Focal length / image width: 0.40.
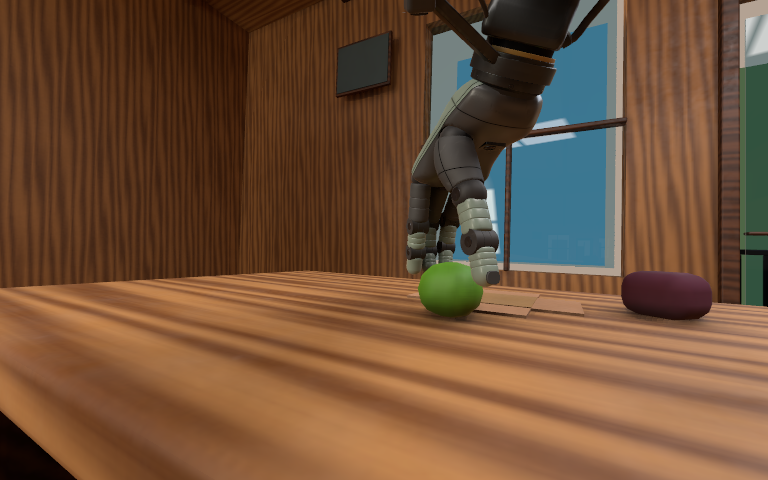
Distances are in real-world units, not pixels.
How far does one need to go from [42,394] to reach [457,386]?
19.3cm

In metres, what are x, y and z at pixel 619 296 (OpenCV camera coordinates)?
(0.375, 0.090, 0.518)

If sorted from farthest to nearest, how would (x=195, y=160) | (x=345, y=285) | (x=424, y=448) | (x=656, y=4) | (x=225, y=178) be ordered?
(x=225, y=178)
(x=195, y=160)
(x=656, y=4)
(x=345, y=285)
(x=424, y=448)

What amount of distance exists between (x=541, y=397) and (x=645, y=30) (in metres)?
2.527

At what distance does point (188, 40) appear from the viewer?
2.943 meters

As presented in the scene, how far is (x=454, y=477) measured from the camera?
8.9 centimetres

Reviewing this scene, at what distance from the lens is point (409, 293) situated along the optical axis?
1.544 feet

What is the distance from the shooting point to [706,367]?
7.40 inches

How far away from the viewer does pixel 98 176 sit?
239.0cm

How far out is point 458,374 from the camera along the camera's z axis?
165 millimetres

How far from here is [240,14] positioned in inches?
127.11

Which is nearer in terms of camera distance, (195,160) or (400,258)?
(400,258)

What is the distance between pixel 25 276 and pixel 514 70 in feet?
9.934

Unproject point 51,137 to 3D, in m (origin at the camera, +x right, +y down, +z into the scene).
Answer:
(-2.218, -0.684, 2.169)

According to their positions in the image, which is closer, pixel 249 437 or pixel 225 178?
pixel 249 437

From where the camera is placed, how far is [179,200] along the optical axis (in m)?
2.894

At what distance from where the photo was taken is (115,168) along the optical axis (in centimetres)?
247.9

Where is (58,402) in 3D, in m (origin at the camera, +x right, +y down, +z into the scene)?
(-0.143, 0.071, 0.143)

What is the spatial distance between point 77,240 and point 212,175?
118.2 centimetres

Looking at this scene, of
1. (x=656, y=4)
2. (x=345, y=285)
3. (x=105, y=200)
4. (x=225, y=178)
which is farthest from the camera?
(x=225, y=178)

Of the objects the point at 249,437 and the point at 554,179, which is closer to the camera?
the point at 249,437

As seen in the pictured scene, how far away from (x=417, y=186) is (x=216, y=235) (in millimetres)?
3320

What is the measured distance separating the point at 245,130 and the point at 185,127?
0.640 meters
